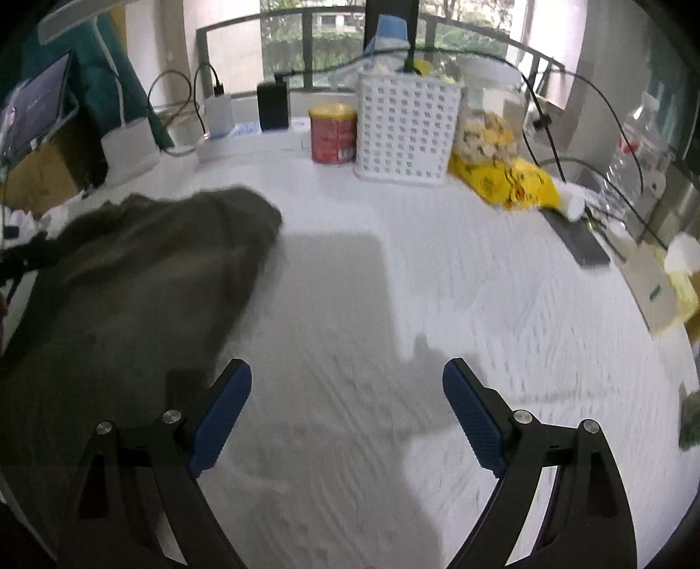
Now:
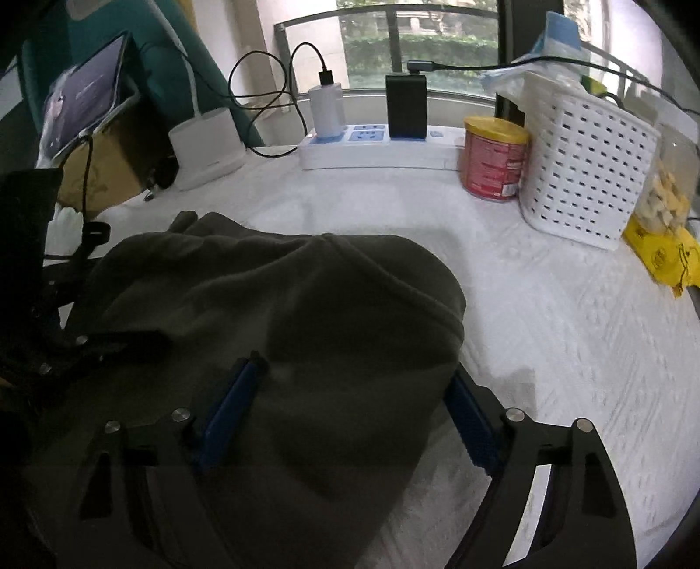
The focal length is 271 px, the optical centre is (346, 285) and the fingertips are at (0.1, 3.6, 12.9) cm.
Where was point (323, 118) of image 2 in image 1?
[215, 121]
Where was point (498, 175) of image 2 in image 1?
[332, 144]
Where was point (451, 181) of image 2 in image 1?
[305, 156]
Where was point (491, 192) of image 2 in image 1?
[329, 158]
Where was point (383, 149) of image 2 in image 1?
[256, 139]
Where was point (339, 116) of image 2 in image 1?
[228, 118]
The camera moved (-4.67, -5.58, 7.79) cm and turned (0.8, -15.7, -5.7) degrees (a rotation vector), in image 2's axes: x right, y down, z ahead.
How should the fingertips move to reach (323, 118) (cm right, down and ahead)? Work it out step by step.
In image 1: (215, 121)
Lens distortion: too large to triangulate
Estimated depth ≈ 23.5 cm
Right of the camera ≈ -2.3 cm
Down from the camera ≈ -16.8 cm
From the fingertips = (right, down, depth) − fingertips = (-2.3, -16.8, 23.5) − (0.1, 3.6, 12.9) = (-2.4, -20.4, 10.6) cm
Is that point where the fingertips would close? no
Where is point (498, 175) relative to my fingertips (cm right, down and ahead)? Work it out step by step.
In image 1: (332, 144)
Lens distortion: too large to triangulate
Estimated depth ≈ 17.5 cm
Right of the camera ≈ 11.9 cm
Down from the camera ≈ -8.6 cm
From the fingertips = (right, down, depth) − fingertips = (11.9, -8.6, 17.5) − (0.1, 3.6, 12.9) = (11.8, -12.2, 4.6) cm
Is that point where the fingertips would close? no
